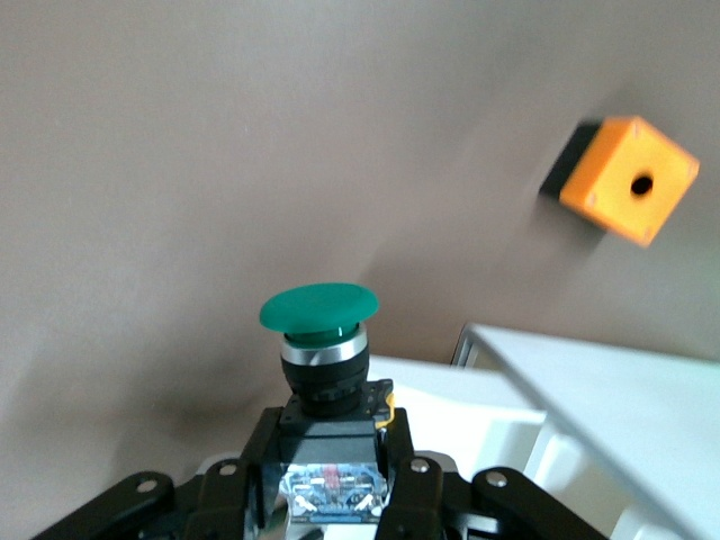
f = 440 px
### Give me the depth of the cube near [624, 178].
Roughly 33.4 centimeters.

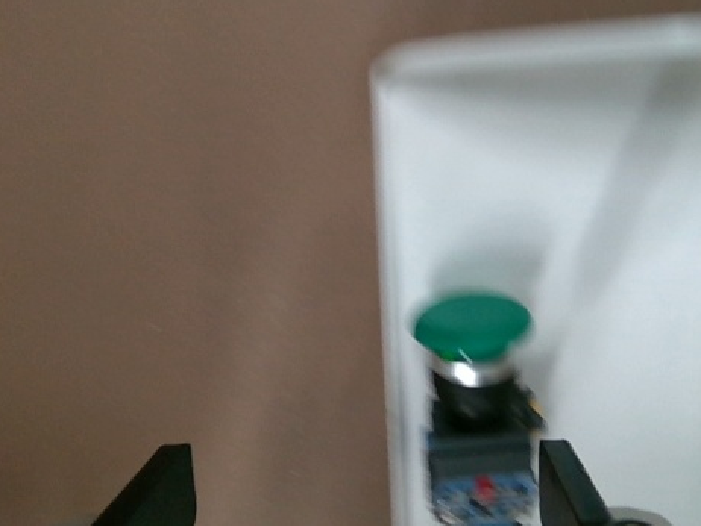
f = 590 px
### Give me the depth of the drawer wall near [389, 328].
Roughly 29.4 centimeters.

